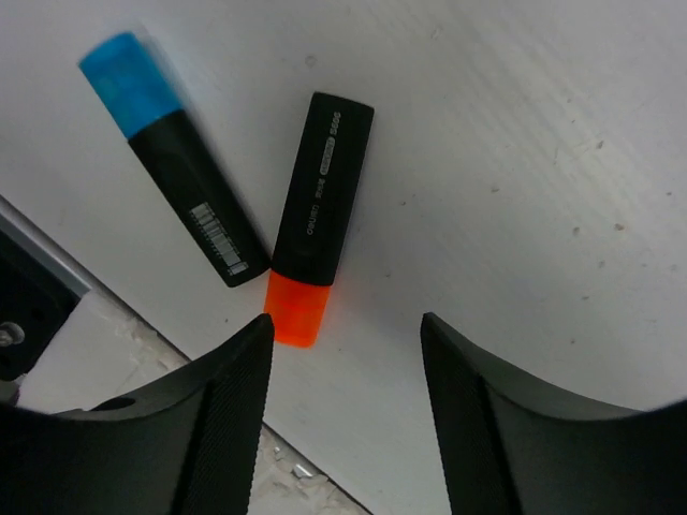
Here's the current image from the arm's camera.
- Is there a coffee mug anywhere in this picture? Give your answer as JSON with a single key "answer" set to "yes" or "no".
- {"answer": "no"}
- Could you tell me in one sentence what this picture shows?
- Two black-bodied highlighters, one with a blue cap and one with an orange cap, lie on a speckled white surface in front of a pair of dark gripper fingers.
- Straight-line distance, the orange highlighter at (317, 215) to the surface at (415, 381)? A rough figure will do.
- Approximately 93 millimetres.
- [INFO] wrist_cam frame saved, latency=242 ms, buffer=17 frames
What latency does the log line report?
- 242 ms
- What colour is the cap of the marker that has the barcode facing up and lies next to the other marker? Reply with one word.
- Blue
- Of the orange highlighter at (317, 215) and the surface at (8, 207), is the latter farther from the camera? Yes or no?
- Yes.
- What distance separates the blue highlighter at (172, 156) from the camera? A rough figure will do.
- Somewhere near 163 millimetres.
